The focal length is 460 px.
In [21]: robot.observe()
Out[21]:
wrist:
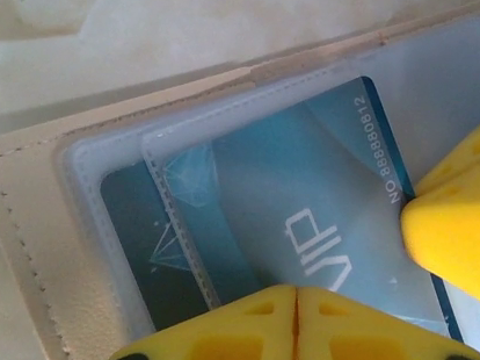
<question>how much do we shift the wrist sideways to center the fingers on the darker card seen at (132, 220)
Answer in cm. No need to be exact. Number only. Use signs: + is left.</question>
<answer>3</answer>
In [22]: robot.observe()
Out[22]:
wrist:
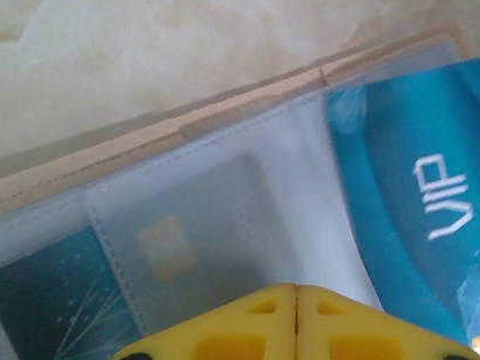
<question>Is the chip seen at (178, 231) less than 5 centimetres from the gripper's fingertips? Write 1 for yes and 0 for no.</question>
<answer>1</answer>
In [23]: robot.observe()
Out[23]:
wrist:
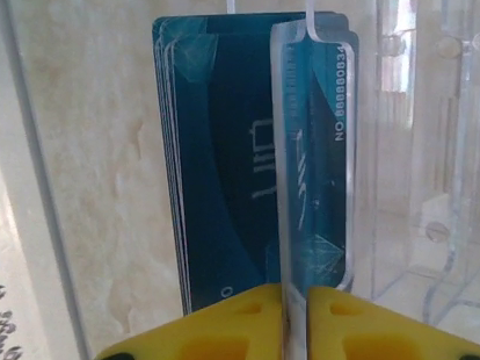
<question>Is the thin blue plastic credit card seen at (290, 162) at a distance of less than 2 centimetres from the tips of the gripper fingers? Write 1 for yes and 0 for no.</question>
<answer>0</answer>
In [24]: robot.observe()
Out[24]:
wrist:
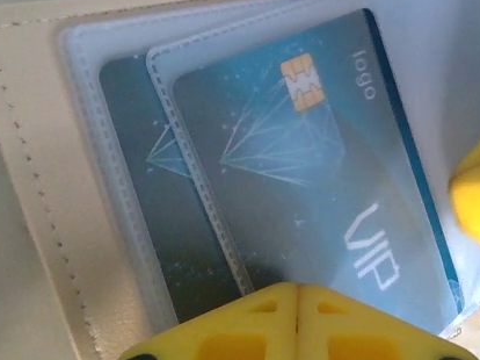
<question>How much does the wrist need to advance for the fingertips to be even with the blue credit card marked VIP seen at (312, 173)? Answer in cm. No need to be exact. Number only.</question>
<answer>2</answer>
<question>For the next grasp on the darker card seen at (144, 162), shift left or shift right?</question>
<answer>left</answer>
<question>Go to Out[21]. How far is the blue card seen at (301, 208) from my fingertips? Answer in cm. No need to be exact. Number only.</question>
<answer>2</answer>
